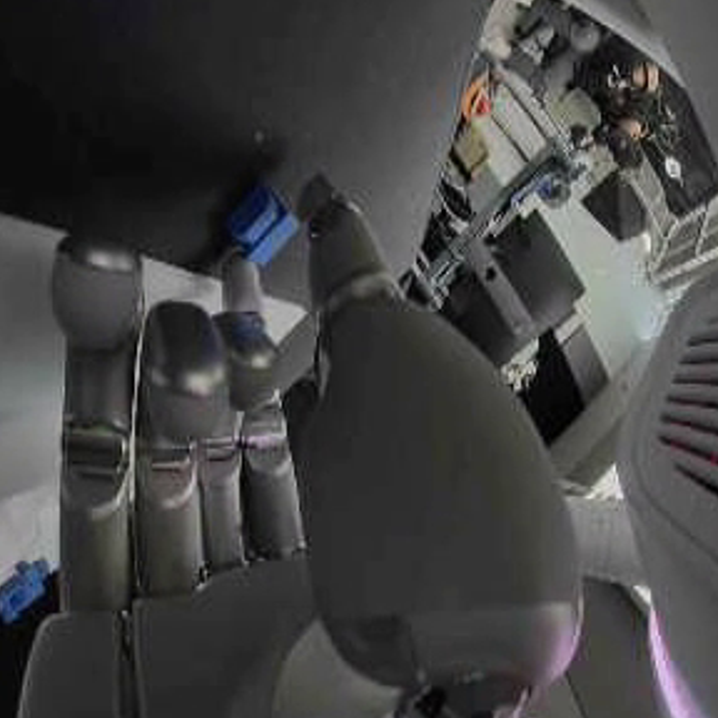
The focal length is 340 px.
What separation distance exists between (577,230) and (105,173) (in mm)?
3040

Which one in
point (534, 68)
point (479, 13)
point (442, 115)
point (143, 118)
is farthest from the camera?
point (534, 68)

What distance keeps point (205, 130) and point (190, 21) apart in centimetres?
2.7

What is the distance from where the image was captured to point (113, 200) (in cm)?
6.4

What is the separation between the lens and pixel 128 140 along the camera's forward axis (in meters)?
0.056

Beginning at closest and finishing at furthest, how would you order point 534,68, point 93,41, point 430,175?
point 93,41
point 430,175
point 534,68

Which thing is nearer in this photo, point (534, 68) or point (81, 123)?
point (81, 123)

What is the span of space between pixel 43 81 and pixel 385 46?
0.106 meters

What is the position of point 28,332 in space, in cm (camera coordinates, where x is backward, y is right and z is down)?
(-6.2, -8.9, -0.6)

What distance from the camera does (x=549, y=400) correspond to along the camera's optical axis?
2.537 metres

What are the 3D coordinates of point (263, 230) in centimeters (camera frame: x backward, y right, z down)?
(-11.3, -3.4, -3.7)

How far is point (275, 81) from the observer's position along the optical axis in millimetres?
79

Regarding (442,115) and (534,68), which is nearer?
(442,115)

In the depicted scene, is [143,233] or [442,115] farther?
[442,115]

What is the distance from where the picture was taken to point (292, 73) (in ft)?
0.267

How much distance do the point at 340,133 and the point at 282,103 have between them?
0.041 metres

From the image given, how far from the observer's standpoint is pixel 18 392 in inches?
2.76

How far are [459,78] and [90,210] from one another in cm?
19.1

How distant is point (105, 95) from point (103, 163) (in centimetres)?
1.4

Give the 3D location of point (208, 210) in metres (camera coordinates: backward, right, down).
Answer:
(-0.097, -0.048, -0.039)

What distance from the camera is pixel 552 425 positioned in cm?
255.4

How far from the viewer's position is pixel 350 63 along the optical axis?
0.096 m

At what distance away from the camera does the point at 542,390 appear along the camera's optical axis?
8.335ft
